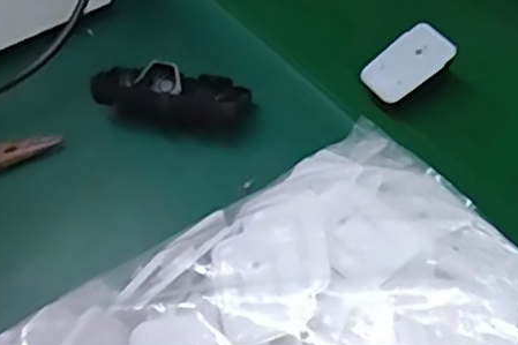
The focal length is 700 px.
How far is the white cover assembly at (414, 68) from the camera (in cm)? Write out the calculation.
Edges: (373, 93), (442, 34)
Actual size ≈ 7.0 cm
Apparent size = √((442 - 373)² + (93 - 34)²) = 91 px
Distance = focal length × actual size / apparent size = 700 × 7.0 / 91 = 53.8 cm
